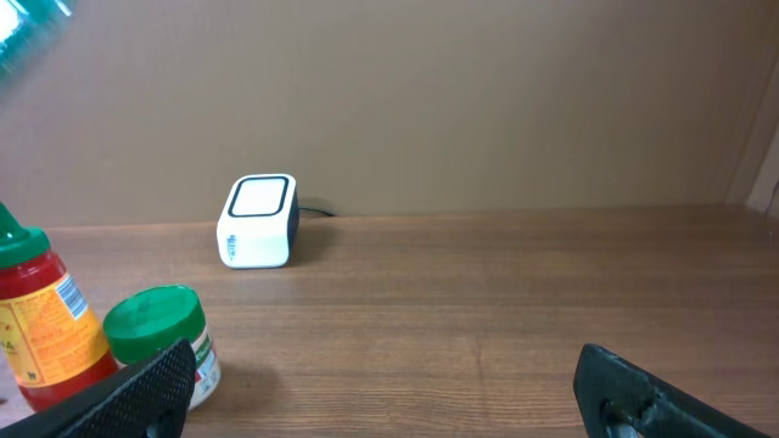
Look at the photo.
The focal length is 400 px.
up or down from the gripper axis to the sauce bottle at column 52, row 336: down
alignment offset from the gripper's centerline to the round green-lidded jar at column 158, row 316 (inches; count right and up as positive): -6.6, -4.5
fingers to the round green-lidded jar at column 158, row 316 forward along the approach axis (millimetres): 159
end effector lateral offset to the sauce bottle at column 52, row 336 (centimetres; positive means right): -23.2
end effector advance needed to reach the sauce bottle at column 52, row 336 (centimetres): 13.9
